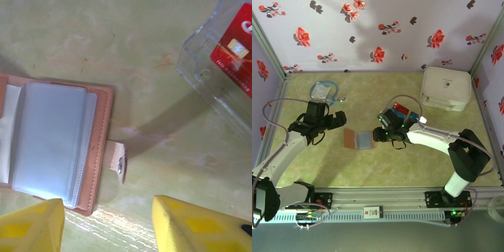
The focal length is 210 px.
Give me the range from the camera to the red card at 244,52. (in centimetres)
About 10.7 cm.
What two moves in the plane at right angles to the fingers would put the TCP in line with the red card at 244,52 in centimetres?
Right by 7.3 cm; up by 6.3 cm.
